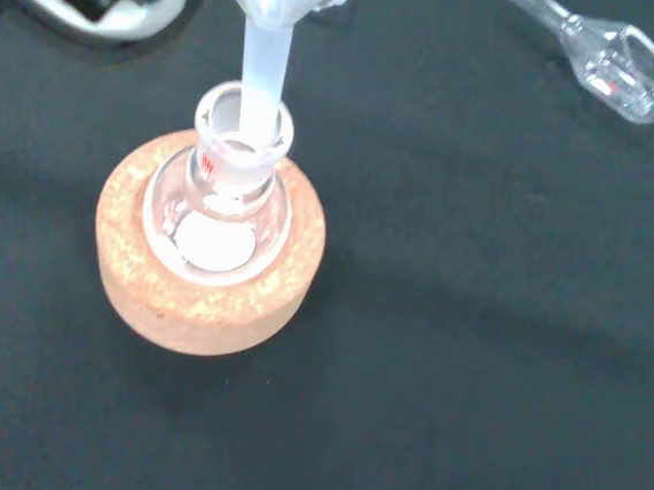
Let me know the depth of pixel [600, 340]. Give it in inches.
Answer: about 11.7 in
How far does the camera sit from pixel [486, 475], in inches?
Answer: about 10.1 in
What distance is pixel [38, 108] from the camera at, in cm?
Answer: about 28.4 cm
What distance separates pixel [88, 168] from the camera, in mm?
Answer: about 277 mm
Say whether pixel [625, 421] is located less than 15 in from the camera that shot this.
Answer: yes
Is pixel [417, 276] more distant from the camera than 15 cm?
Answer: yes
